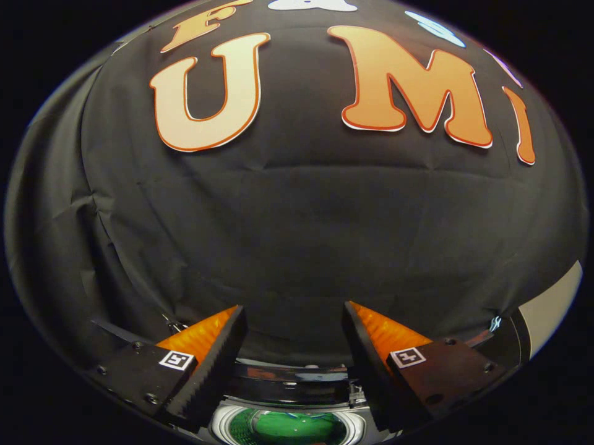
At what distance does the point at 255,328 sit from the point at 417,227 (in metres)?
0.709

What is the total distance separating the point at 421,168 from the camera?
345 mm

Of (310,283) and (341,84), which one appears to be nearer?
(341,84)

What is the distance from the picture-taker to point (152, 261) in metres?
0.564

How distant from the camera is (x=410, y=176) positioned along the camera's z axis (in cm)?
35.8

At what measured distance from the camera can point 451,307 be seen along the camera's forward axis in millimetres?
518

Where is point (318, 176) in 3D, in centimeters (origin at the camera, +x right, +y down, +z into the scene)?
(4.3, -10.5, 39.0)

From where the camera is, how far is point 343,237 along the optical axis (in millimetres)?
449

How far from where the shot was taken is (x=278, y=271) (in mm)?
531

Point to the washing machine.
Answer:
(290, 386)

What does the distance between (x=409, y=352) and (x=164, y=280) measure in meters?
0.785

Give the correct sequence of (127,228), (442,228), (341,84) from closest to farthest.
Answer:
(341,84) → (442,228) → (127,228)

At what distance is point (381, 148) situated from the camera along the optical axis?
0.341 m

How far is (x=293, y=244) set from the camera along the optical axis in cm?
48.0

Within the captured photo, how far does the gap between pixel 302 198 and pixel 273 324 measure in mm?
554

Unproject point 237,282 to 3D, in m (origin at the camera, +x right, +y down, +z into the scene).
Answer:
(-0.183, 0.213, 0.584)

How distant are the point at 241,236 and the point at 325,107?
1.269 feet

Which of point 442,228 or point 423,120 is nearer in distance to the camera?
point 423,120

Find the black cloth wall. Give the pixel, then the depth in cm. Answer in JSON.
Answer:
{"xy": [290, 235], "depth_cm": 46.7}
